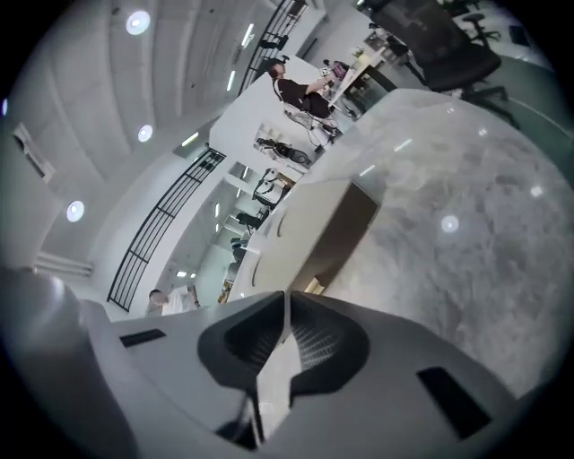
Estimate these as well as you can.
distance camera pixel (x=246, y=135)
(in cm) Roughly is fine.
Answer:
roughly 367 centimeters
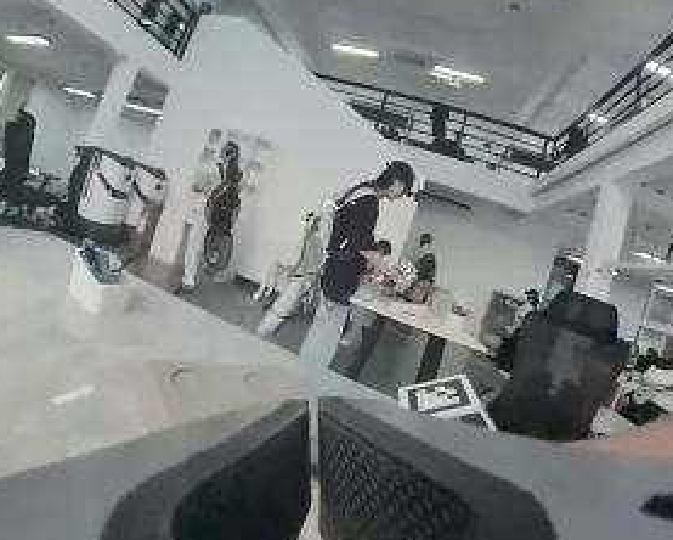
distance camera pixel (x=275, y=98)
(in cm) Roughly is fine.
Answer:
roughly 430 centimeters
